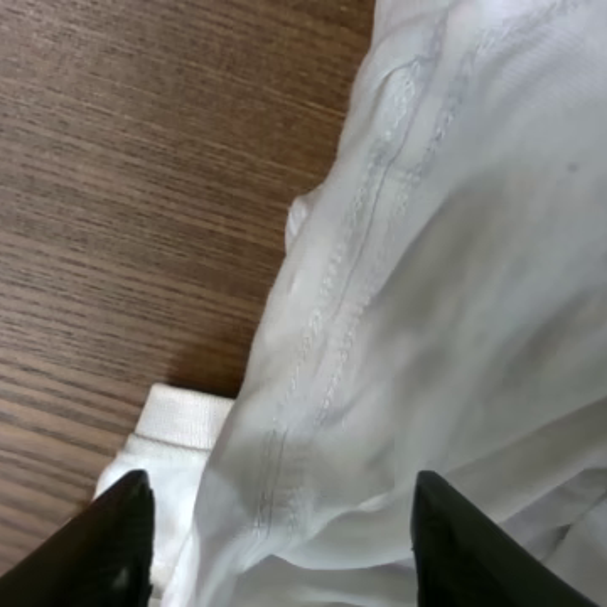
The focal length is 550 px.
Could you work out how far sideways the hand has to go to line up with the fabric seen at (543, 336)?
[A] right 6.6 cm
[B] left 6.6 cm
[A]
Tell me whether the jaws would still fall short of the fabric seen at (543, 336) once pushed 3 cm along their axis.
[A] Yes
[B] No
[A]
